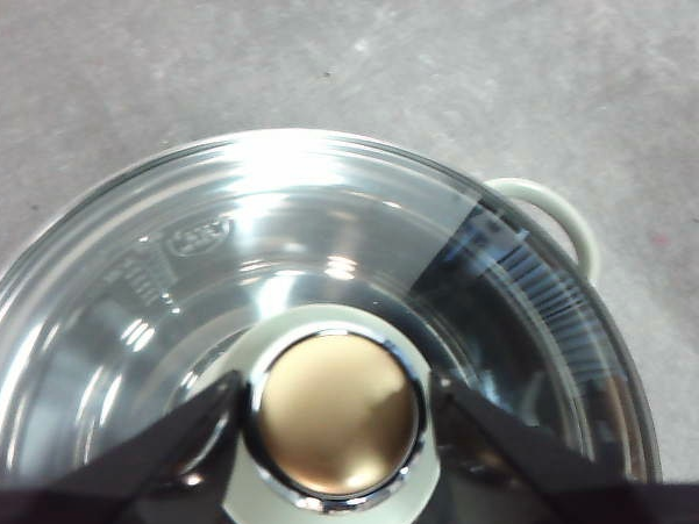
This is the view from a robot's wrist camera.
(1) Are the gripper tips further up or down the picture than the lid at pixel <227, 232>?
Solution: down
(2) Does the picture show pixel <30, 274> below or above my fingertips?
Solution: above
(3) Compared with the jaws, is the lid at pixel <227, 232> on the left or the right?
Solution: left
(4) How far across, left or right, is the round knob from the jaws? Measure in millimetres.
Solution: right by 1
